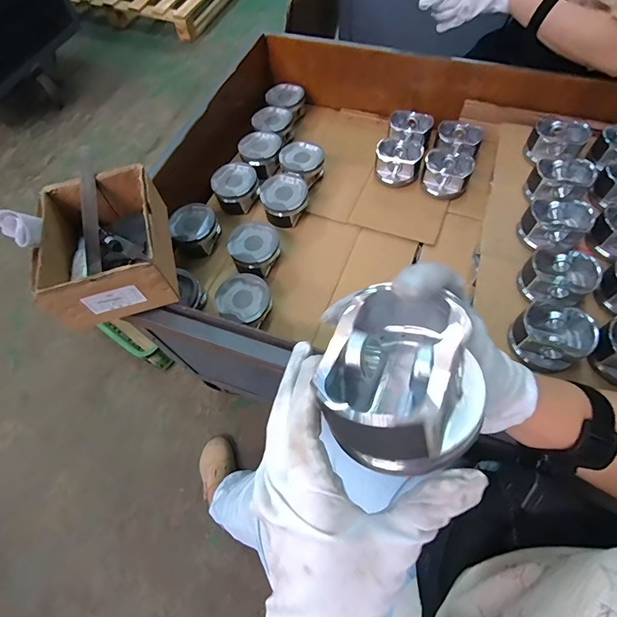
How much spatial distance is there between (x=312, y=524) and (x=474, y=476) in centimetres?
8.0

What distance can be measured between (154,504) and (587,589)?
3.374 feet

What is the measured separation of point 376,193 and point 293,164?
7.02 inches

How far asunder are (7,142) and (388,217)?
74.42 inches

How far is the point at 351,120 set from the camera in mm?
932

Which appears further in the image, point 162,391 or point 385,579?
point 162,391

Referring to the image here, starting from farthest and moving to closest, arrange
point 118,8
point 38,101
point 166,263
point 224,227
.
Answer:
point 118,8
point 38,101
point 224,227
point 166,263

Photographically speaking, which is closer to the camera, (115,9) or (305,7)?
(305,7)

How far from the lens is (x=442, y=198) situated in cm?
76.8

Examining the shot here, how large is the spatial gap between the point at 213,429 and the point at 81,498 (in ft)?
1.223

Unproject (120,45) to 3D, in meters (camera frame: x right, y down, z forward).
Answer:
(-1.000, -1.399, 2.017)

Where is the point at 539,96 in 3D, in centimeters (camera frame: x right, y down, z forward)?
(47.4, -43.6, 78.0)

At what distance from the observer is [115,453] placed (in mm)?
1076

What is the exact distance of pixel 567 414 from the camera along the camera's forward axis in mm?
284

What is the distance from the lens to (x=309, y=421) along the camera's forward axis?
0.194m

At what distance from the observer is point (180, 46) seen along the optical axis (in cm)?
209.7

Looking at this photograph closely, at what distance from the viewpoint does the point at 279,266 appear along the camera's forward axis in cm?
71.3

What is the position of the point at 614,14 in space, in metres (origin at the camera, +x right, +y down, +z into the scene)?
(0.500, -0.480, 0.620)

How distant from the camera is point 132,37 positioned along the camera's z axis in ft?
6.677

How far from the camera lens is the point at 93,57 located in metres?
1.993

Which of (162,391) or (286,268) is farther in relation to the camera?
(162,391)

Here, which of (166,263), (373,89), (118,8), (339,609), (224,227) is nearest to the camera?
(339,609)

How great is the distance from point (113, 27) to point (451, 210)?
248.5 cm
